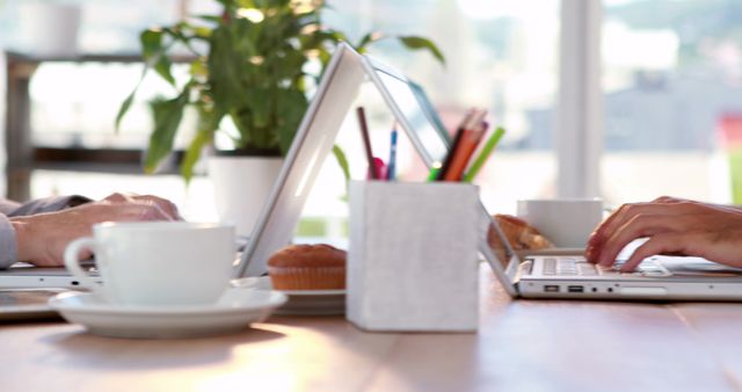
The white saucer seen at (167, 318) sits 115.2 centimetres from the camera.
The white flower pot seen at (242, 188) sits 250.6 centimetres from the camera.
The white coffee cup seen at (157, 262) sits 116.5 centimetres from the camera.
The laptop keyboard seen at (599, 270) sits 150.1 centimetres from the camera.
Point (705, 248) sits 150.9 centimetres from the camera.
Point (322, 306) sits 128.0 centimetres from the camera.
